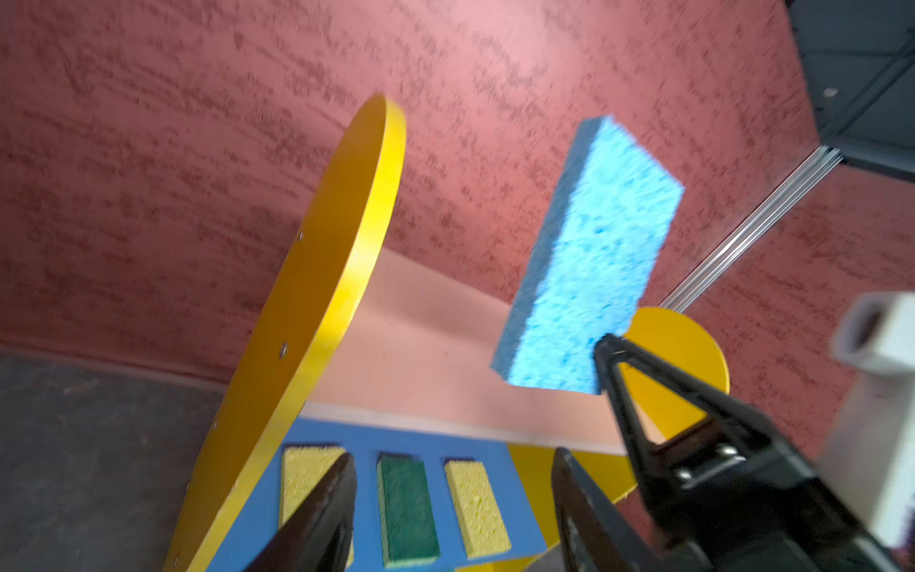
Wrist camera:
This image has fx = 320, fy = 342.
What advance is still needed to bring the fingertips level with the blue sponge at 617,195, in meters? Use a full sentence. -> Along where the gripper points, the separation between its tips and the blue sponge at 617,195 is 0.09 m.
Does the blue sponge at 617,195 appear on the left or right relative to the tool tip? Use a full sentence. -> From the hand's current position, the blue sponge at 617,195 is to the right.
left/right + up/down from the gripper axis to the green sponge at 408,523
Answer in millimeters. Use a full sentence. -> To line the gripper up with the green sponge at 408,523 in its own frame, it should move 55 mm left and 348 mm down.
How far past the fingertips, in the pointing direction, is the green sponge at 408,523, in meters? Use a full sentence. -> Measured along the approach axis, the fingertips are short of the green sponge at 408,523 by 0.18 m.
